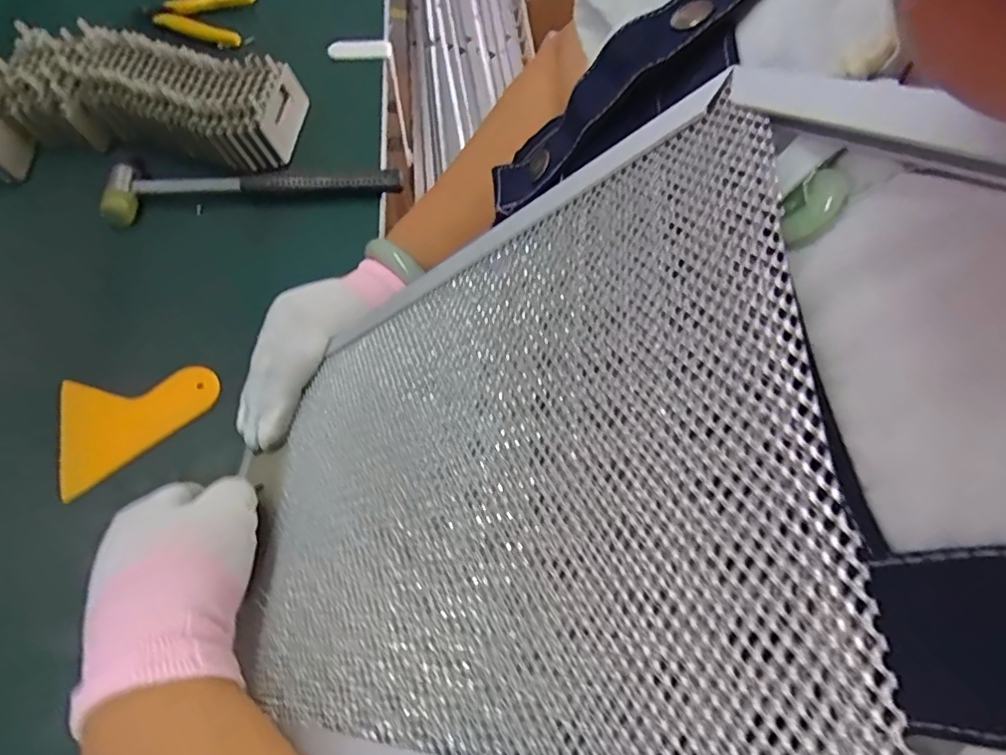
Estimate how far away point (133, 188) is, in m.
0.466
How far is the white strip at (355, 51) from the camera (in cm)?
57.8
